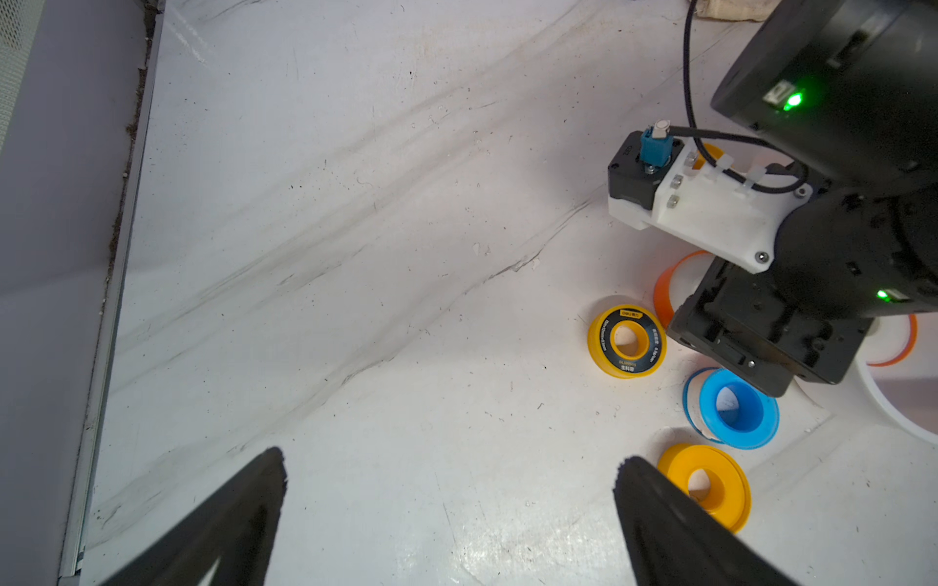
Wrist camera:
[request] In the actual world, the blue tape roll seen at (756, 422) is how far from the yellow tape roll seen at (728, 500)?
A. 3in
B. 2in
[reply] B
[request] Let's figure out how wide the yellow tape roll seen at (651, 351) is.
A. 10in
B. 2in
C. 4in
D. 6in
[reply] B
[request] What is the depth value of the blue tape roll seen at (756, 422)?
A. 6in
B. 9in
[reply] B
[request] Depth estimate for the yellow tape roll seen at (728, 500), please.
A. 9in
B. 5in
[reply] A
